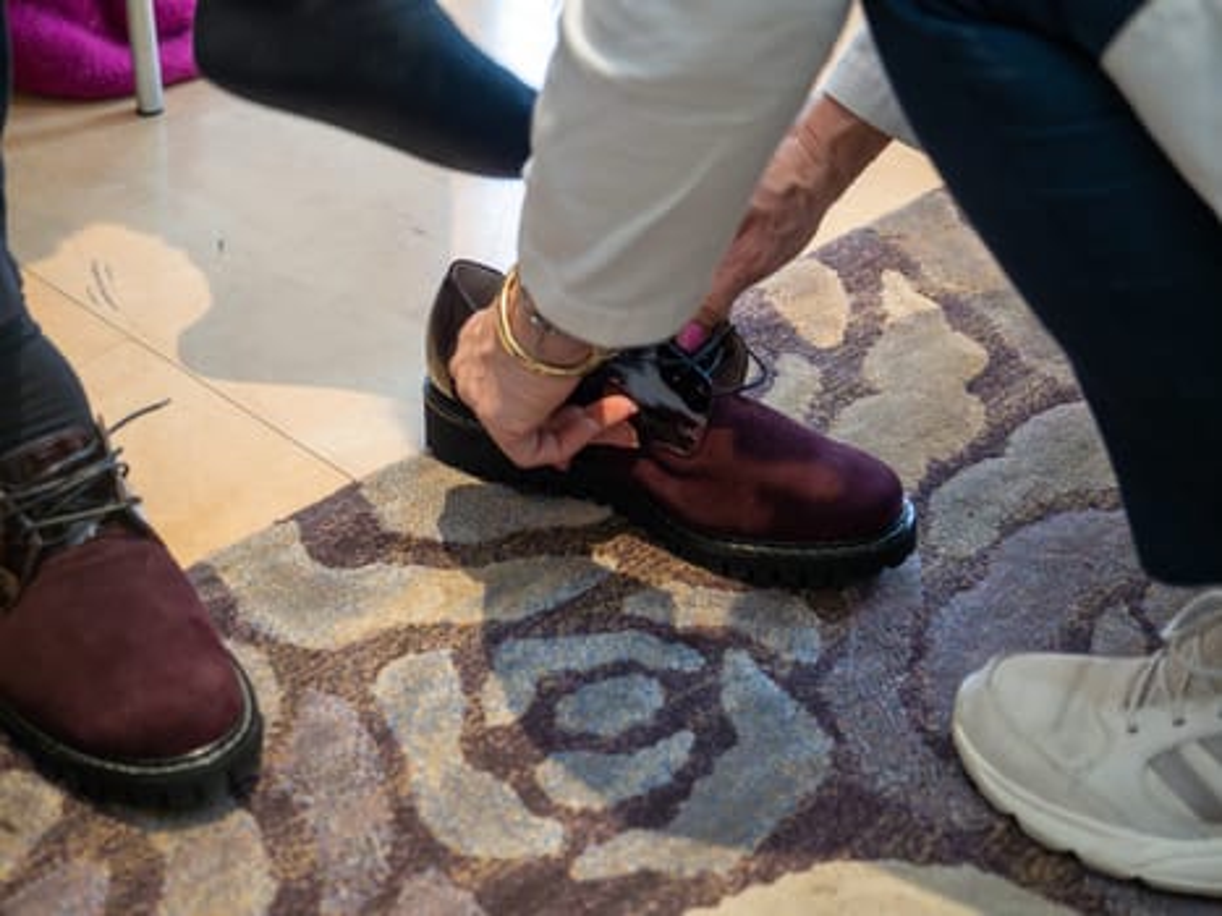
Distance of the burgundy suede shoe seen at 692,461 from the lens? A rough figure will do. The depth is 1206 mm.
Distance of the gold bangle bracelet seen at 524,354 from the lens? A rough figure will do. The depth is 1096 mm.
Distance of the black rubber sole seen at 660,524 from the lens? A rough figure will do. The depth is 1224 mm.
